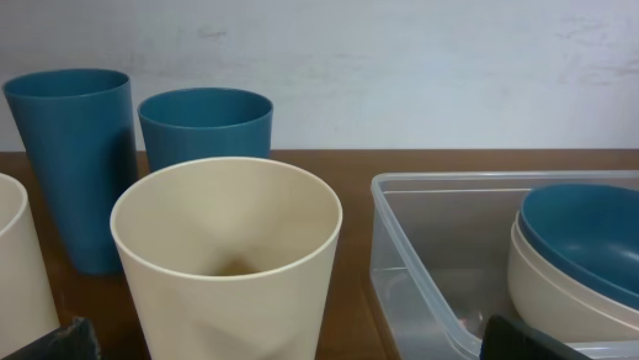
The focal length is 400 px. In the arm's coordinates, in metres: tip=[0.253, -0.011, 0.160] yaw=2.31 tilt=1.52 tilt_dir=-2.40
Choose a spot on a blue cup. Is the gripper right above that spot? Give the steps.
Blue cup: at (70, 106)
Spot straight below the gripper: below the picture
Error right in the picture ≈ -0.158 m
Error up in the picture ≈ 0.206 m
Picture right, in the arm's axes = (cos(yaw), sin(yaw)) = (cos(2.31), sin(2.31)) = (-0.674, 0.739)
Picture up, in the arm's axes = (-sin(yaw), cos(yaw)) = (-0.739, -0.674)
Move = error right * picture right + error up * picture up = -0.158 * (-0.674, 0.739) + 0.206 * (-0.739, -0.674) = (-0.046, -0.256) m
New position = tip + move = (0.253, -0.011) + (-0.046, -0.256) = (0.207, -0.267) m
Length of the move = sqrt((-0.046)^2 + (-0.256)^2) = 0.260 m
Lined up (within 0.02 m)? 0.260 >= 0.02, so no
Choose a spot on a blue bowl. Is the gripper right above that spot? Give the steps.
Blue bowl: at (607, 231)
Spot straight below the gripper: below the picture
Error right in the picture ≈ 0.289 m
Error up in the picture ≈ 0.233 m
Picture right, in the arm's axes = (cos(yaw), sin(yaw)) = (cos(2.31), sin(2.31)) = (-0.674, 0.739)
Picture up, in the arm's axes = (-sin(yaw), cos(yaw)) = (-0.739, -0.674)
Move = error right * picture right + error up * picture up = 0.289 * (-0.674, 0.739) + 0.233 * (-0.739, -0.674) = (-0.367, 0.057) m
New position = tip + move = (0.253, -0.011) + (-0.367, 0.057) = (-0.114, 0.046) m
Length of the move = sqrt((-0.367)^2 + 0.057^2) = 0.371 m
Lined up (within 0.02 m)? 0.371 >= 0.02, so no
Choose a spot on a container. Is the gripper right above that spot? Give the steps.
Container: at (446, 212)
Spot straight below the gripper: below the picture
Error right in the picture ≈ 0.140 m
Error up in the picture ≈ 0.239 m
Picture right, in the arm's axes = (cos(yaw), sin(yaw)) = (cos(2.31), sin(2.31)) = (-0.674, 0.739)
Picture up, in the arm's axes = (-sin(yaw), cos(yaw)) = (-0.739, -0.674)
Move = error right * picture right + error up * picture up = 0.140 * (-0.674, 0.739) + 0.239 * (-0.739, -0.674) = (-0.271, -0.058) m
New position = tip + move = (0.253, -0.011) + (-0.271, -0.058) = (-0.018, -0.069) m
Length of the move = sqrt((-0.271)^2 + (-0.058)^2) = 0.277 m
Lined up (within 0.02 m)? 0.277 >= 0.02, so no
